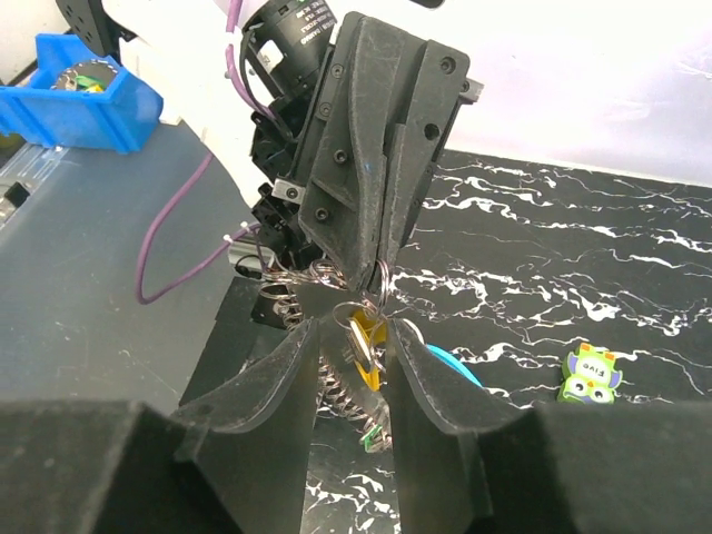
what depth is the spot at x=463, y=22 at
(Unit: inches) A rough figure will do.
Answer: 22 inches
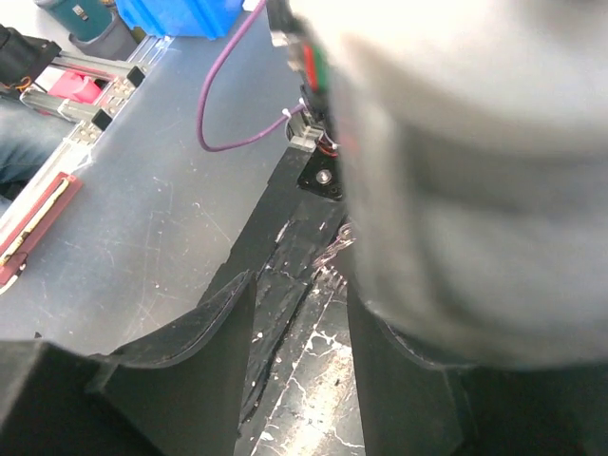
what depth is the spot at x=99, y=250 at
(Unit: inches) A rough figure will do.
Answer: 22 inches
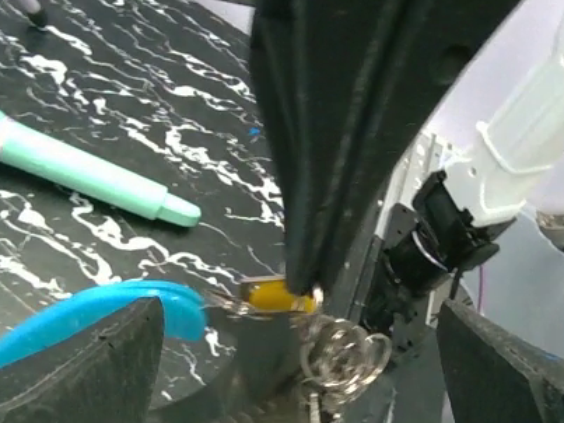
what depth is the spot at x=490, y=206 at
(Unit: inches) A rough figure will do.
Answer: 18 inches
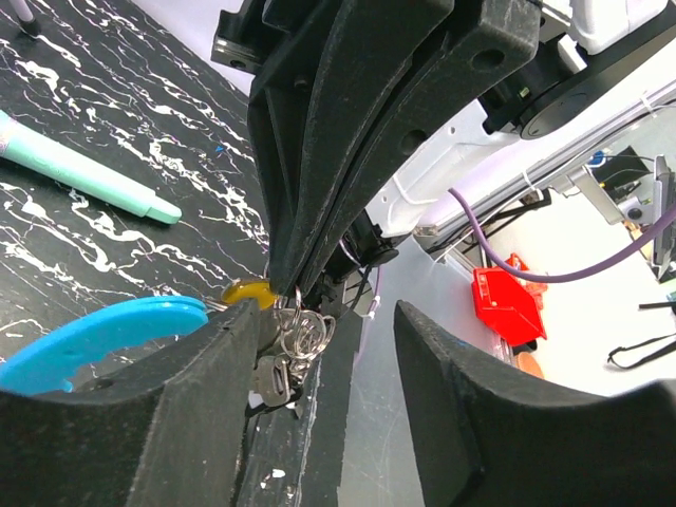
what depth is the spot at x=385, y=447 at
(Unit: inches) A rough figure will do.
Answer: 21 inches
